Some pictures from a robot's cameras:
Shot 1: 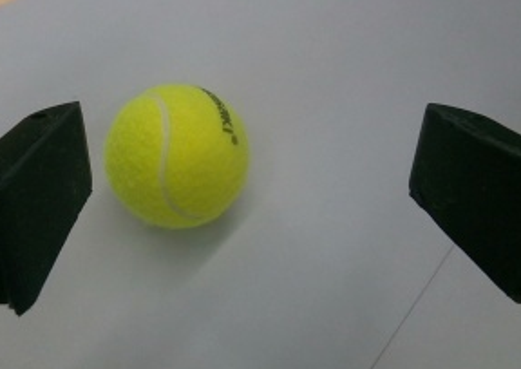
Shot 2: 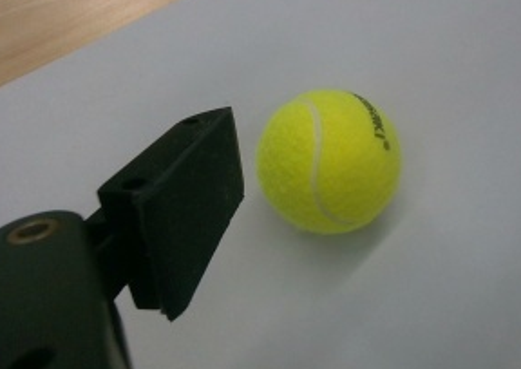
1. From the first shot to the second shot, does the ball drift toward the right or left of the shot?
right
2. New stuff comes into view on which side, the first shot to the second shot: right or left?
left
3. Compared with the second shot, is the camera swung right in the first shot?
yes
